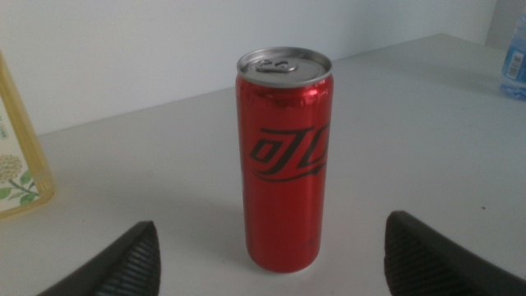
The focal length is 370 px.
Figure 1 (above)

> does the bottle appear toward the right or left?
Left
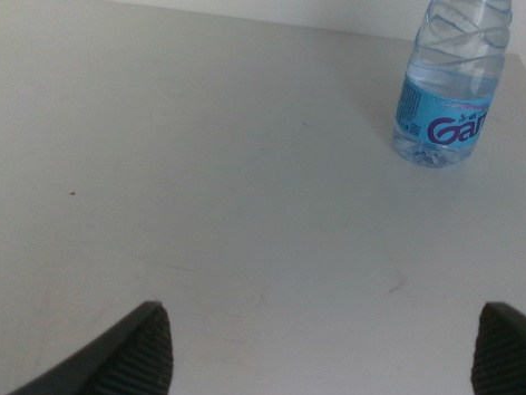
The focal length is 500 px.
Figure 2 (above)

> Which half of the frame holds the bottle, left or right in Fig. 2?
Right
